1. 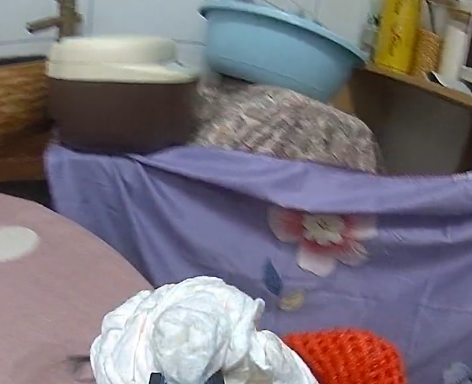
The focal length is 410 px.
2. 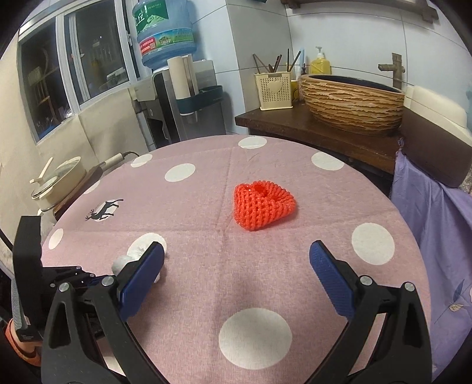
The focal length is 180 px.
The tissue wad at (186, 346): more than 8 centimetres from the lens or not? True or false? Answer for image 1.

true

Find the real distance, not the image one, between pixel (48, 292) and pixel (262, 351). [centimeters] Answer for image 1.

They're about 23.8 centimetres apart.

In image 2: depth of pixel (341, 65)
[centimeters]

The depth is 57.4 centimetres.

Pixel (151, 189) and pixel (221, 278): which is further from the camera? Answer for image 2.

Pixel (151, 189) is further away.

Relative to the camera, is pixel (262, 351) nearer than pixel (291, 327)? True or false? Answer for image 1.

true

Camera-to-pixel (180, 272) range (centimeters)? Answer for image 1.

62.4 centimetres or so.

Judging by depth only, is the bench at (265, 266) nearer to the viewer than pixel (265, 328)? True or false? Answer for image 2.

false

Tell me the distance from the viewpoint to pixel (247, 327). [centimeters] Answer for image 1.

It's about 13.1 centimetres away.

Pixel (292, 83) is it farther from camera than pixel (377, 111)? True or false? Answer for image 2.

true

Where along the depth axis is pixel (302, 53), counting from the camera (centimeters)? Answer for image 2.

Approximately 64.9 centimetres.

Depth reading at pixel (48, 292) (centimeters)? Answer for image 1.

I'd estimate 29.8 centimetres.

